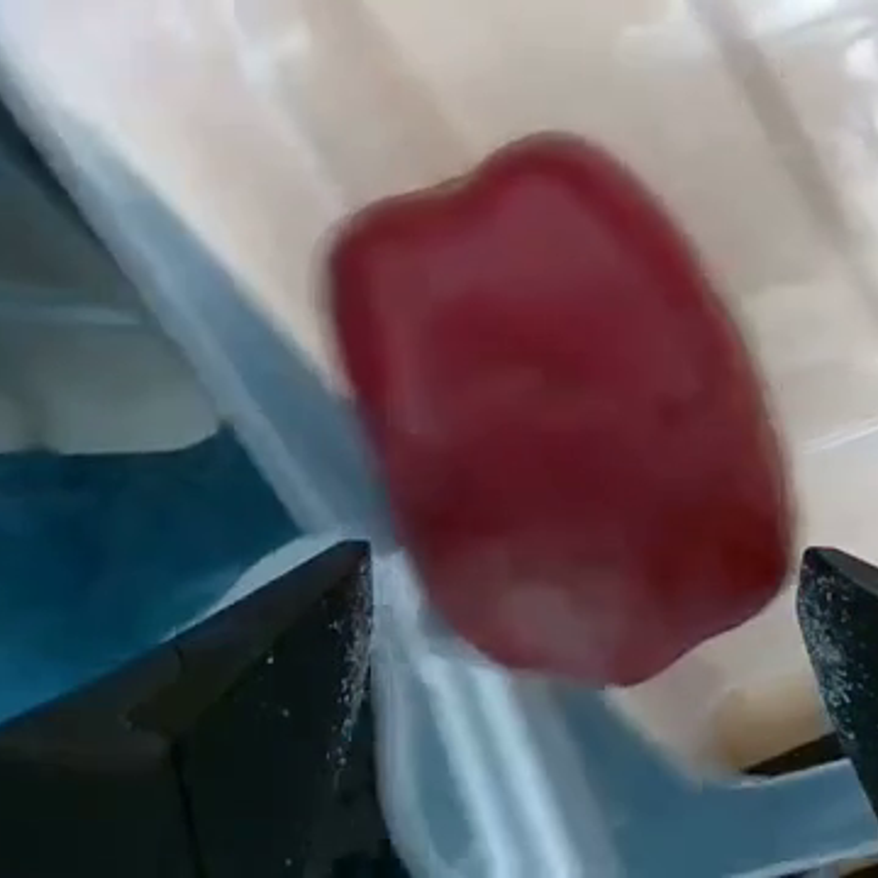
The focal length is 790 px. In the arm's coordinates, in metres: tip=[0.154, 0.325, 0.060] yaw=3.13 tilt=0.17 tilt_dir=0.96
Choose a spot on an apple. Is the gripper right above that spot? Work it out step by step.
Apple: pixel (557, 401)
Where the gripper would land: (594, 577)
Error right in the image ~ -0.006 m
Error up in the image ~ 0.025 m
Image right, in the arm's axes = (cos(yaw), sin(yaw)) = (cos(3.13), sin(3.13)) = (-1.000, 0.012)
Image up, in the arm's axes = (-sin(yaw), cos(yaw)) = (-0.012, -1.000)
Move = error right * image right + error up * image up = -0.006 * (-1.000, 0.012) + 0.025 * (-0.012, -1.000) = (0.006, -0.025) m
New position = tip + move = (0.154, 0.325) + (0.006, -0.025) = (0.160, 0.300) m
Length of the move = sqrt(0.006**2 + (-0.025)**2) = 0.026 m
Lined up (within 0.02 m)? 0.026 >= 0.02, so no
